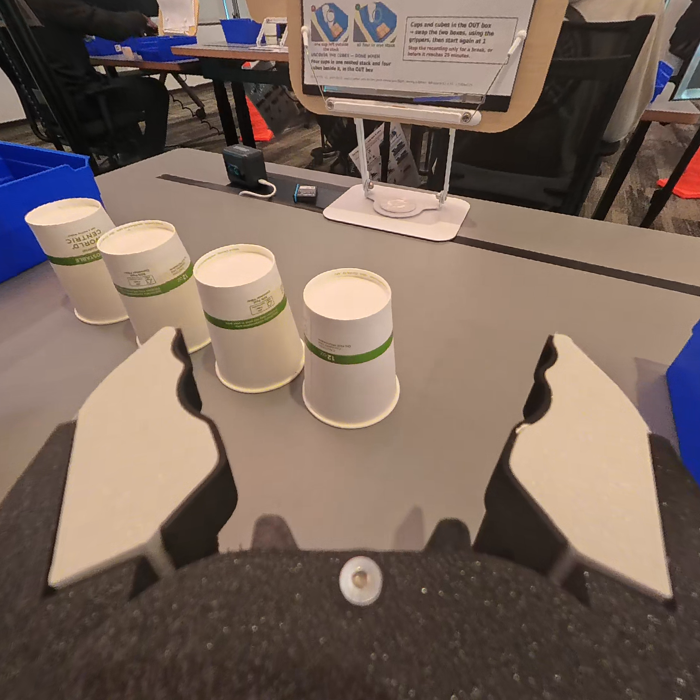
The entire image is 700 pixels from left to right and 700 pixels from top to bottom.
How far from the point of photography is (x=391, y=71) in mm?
434

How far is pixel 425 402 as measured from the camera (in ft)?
1.016

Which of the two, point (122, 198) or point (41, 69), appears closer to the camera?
point (122, 198)

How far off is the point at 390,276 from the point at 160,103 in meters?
2.678

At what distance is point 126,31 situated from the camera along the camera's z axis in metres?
1.868

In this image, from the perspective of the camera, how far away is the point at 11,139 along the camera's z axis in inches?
142.27

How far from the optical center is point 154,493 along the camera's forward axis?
6.6 centimetres

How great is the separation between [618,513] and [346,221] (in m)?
0.554

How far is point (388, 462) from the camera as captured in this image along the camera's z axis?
272mm

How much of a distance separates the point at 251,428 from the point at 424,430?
147 millimetres

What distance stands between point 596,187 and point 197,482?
3306 millimetres

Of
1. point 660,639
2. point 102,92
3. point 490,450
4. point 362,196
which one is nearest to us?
point 660,639

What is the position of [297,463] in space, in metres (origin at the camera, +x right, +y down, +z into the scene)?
(-0.040, 0.089, 0.274)

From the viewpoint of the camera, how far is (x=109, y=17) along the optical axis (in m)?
1.770

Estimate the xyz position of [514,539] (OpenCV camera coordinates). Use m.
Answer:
(0.033, 0.038, 0.068)

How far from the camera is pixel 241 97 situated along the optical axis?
226.3cm

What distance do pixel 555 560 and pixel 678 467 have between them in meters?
0.036

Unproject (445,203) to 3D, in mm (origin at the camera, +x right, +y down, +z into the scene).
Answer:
(172, -259, 600)

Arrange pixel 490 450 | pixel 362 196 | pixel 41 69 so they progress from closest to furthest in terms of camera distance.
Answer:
pixel 490 450, pixel 362 196, pixel 41 69

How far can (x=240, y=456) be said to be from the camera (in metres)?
0.279

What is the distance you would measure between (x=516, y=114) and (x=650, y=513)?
498 mm

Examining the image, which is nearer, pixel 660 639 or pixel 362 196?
pixel 660 639

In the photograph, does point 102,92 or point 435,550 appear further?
point 102,92
